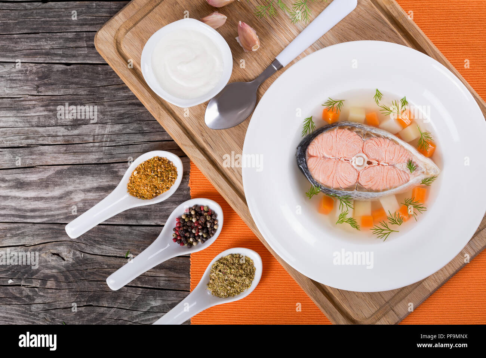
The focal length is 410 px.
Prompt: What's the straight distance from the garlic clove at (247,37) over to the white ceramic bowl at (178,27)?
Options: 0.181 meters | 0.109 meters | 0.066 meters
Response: 0.066 meters

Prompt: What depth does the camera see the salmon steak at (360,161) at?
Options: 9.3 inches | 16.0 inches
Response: 16.0 inches

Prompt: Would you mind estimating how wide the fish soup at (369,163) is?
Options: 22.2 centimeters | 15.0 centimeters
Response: 15.0 centimeters

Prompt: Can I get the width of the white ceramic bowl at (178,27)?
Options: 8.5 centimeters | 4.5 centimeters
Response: 8.5 centimeters

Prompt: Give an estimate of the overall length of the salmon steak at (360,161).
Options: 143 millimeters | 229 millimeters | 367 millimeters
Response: 143 millimeters

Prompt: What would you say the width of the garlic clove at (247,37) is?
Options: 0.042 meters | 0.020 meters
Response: 0.020 meters

